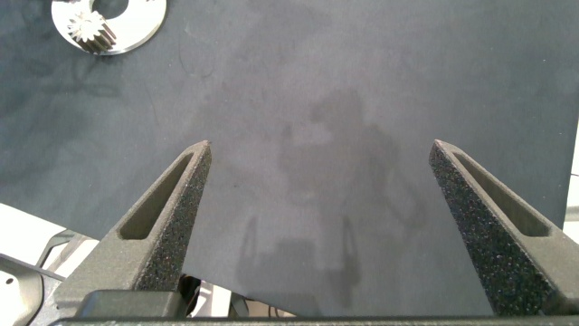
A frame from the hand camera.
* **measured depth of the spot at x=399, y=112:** 0.353 m.
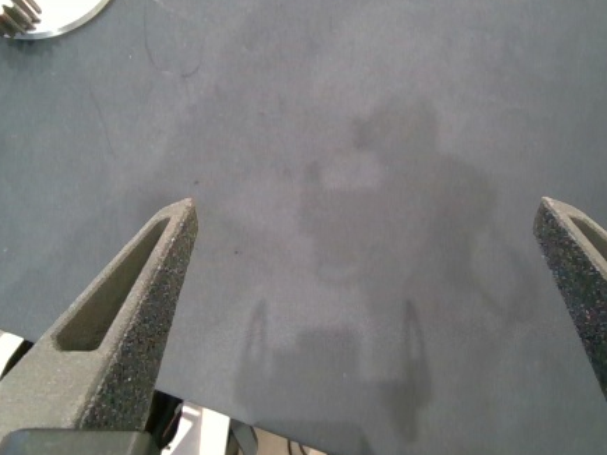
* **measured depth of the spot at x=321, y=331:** 0.310 m.
